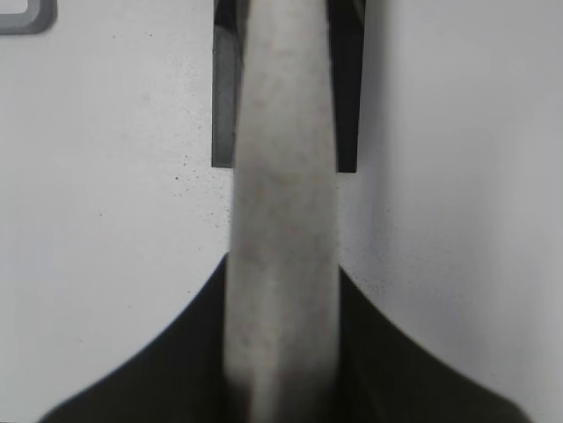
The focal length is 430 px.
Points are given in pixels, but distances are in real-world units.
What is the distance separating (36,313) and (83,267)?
0.131 feet

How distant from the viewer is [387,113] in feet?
0.751

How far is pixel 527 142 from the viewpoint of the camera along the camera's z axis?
0.746 ft

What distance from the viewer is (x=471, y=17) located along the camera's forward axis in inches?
8.71

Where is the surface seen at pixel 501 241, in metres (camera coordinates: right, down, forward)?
(0.118, 0.025, 0.235)

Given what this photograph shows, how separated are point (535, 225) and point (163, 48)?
220 millimetres

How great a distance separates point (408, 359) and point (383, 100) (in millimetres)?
175

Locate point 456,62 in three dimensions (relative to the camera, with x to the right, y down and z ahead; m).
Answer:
(0.090, -0.069, 0.224)

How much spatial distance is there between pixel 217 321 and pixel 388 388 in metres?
0.036

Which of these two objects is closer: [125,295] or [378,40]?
[378,40]

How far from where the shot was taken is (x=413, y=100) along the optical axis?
22.8 centimetres

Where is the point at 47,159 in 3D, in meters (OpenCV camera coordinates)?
(-0.130, -0.020, 0.241)

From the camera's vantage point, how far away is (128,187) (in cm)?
24.0

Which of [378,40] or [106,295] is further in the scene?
[106,295]

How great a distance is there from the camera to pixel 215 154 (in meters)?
0.234

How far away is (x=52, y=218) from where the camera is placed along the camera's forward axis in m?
0.244

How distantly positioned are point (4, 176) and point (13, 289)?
65 mm

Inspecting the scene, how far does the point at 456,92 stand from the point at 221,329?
0.191 meters

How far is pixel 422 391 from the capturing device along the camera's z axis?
0.213ft

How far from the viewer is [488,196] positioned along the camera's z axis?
0.761ft
